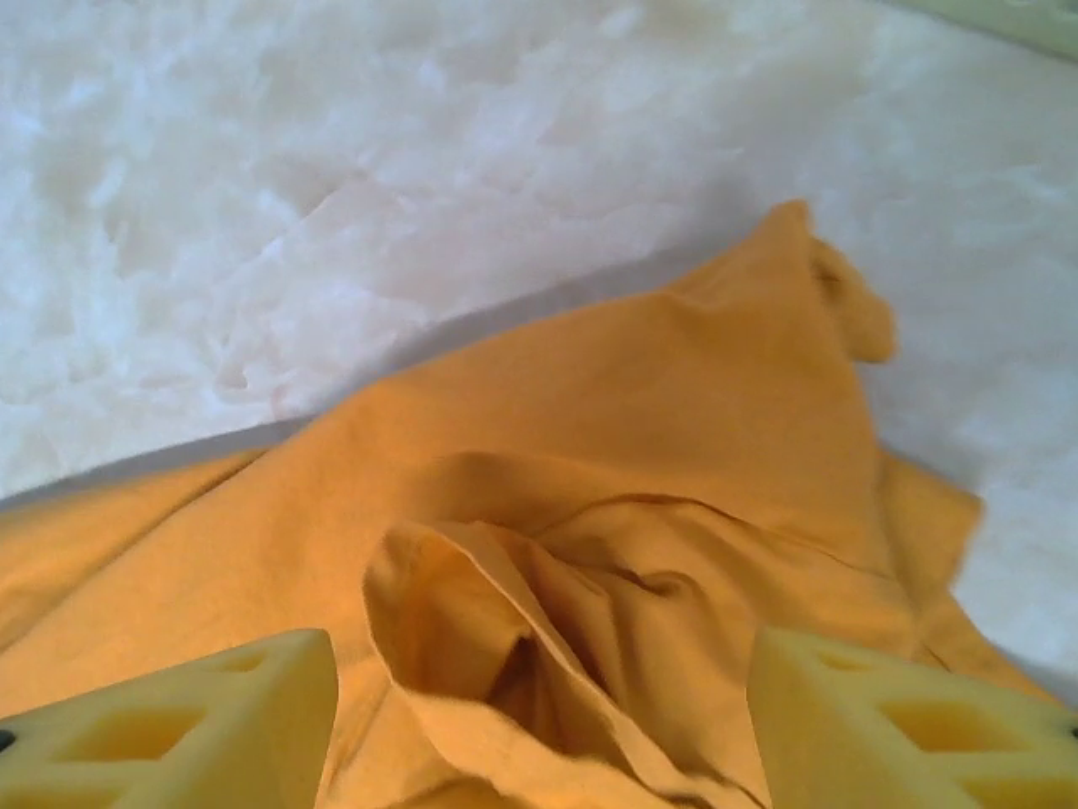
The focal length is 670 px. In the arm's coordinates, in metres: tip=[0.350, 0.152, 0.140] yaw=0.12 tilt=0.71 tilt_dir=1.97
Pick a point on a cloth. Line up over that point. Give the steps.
Cloth: pixel (544, 531)
Where the gripper would land: (618, 617)
Error right in the image ≈ -0.024 m
Error up in the image ≈ 0.024 m
Image right, in the arm's axes = (cos(yaw), sin(yaw)) = (cos(0.12), sin(0.12)) = (0.993, 0.120)
Image up, in the arm's axes = (-sin(yaw), cos(yaw)) = (-0.120, 0.993)
Move = error right * image right + error up * image up = -0.024 * (0.993, 0.120) + 0.024 * (-0.120, 0.993) = (-0.027, 0.021) m
Goal = tip + move = (0.350, 0.152) + (-0.027, 0.021) = (0.323, 0.173) m
Distance to move = sqrt((-0.027)^2 + 0.021^2) = 0.034 m
Lined up to begin with (within 0.02 m)? 0.034 >= 0.02, so no
